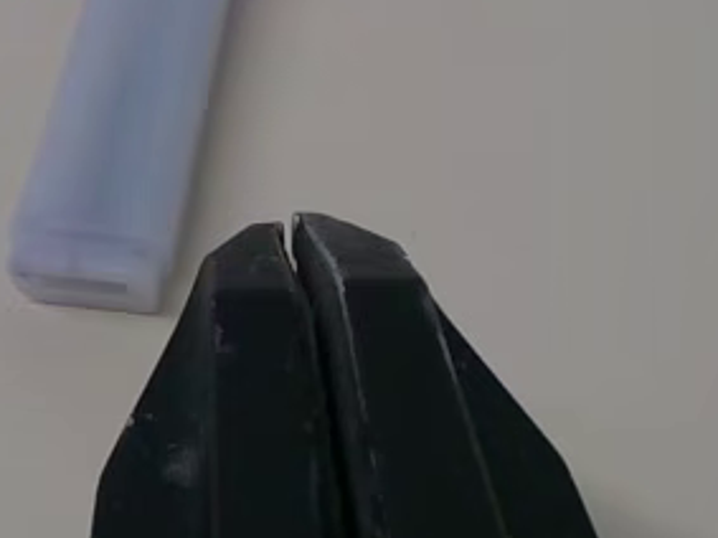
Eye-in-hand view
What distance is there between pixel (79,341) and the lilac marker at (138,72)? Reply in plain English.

Looks like 50 mm.

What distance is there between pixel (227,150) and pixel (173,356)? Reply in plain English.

Looks like 98 mm.

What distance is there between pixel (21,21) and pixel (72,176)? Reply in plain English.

Looks like 43 mm.

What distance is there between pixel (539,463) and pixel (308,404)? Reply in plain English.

Looks like 16 mm.

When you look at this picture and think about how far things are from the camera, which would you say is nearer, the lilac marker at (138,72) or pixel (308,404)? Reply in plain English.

Going with pixel (308,404).

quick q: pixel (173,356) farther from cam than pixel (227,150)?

No.

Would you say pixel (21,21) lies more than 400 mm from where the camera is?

No.

